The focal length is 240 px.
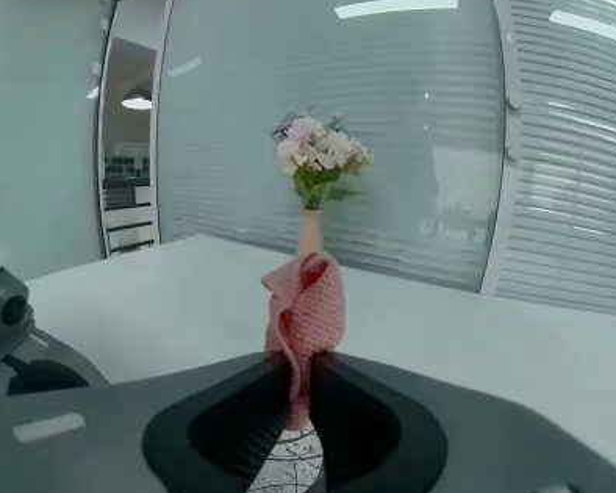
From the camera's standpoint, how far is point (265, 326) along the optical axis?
0.990ft

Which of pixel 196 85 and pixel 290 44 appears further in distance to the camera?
pixel 196 85

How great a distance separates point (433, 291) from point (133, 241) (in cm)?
231.5

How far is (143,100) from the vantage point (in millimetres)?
2640

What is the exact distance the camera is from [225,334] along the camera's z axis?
0.911 feet

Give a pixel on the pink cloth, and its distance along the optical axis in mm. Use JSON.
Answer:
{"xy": [307, 301], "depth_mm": 108}

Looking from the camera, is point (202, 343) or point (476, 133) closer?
point (202, 343)

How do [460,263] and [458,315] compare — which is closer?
[458,315]

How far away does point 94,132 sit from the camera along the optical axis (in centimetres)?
112.4

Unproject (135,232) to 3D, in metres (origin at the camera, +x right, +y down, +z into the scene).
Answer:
(-1.568, -0.114, 1.847)

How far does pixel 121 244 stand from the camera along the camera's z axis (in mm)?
1743

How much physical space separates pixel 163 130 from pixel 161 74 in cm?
24.1

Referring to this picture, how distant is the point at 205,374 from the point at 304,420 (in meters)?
0.07

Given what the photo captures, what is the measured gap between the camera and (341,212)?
1.726ft

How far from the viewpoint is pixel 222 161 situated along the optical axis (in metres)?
0.64

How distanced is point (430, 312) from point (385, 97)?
41.8 centimetres

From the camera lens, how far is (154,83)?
2.320 feet

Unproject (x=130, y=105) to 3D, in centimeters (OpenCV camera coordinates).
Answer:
(-259.9, -204.0, 260.6)
